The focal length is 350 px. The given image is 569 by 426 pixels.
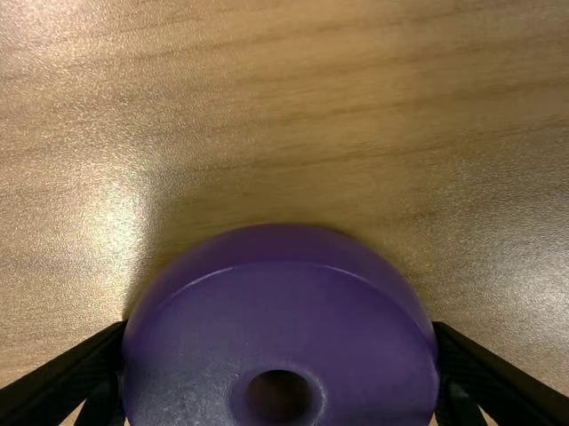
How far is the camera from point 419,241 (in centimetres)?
9.0

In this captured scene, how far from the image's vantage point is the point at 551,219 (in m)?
0.089

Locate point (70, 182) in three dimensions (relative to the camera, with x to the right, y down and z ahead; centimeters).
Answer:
(-5.1, -0.8, 8.4)

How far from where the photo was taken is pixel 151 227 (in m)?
0.088

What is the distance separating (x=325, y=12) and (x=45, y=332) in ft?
0.366

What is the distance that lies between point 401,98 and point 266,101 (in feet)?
0.102

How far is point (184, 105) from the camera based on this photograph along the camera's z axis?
79 mm

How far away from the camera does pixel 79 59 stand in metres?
0.076

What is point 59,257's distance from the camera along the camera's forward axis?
90 millimetres

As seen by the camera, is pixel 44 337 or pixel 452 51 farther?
pixel 44 337

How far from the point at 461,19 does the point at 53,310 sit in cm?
12.6

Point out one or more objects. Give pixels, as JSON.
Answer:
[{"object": "purple ring", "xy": [280, 338]}]

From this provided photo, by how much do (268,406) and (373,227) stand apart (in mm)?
51

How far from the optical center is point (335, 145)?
0.082 m

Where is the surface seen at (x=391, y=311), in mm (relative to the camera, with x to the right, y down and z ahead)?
(24, 20, 72)

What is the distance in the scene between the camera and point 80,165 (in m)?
0.083
